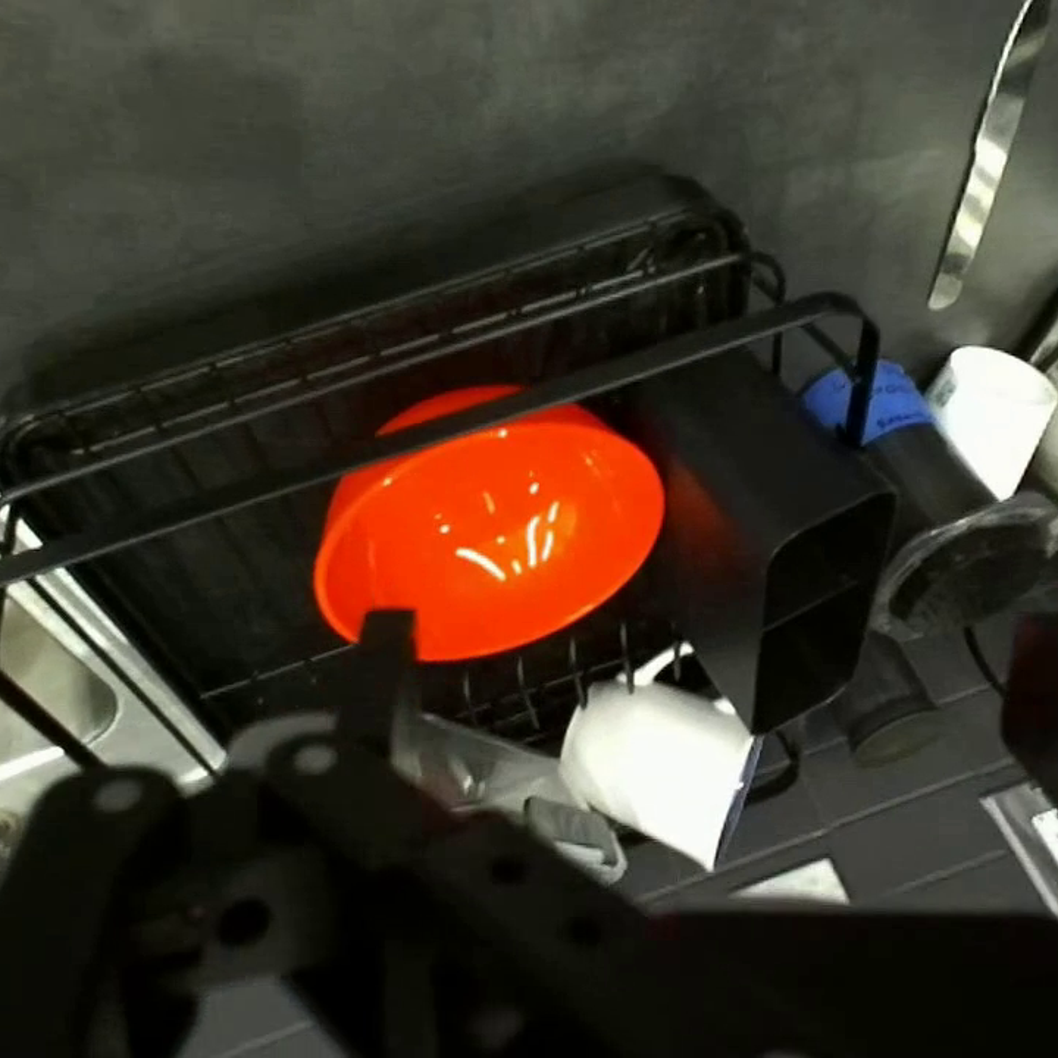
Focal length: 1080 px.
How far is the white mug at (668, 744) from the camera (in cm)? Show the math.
Real span ≈ 9.6 cm
Opposite edges: (587, 701), (747, 786)
Span in the image = √((747 - 587)² + (786 - 701)²) = 181 px
Distance from the camera = focal length · real span / span in the image = 1080 · 9.6 / 181 = 57.3 cm
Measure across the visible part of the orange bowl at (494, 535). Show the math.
Real span ≈ 13.8 cm
Opposite edges: (317, 599), (660, 484)
Span in the image = √((660 - 317)² + (599 - 484)²) = 362 px
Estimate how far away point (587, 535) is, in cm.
45.3
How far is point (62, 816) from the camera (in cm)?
10.2
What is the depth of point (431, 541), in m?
0.452
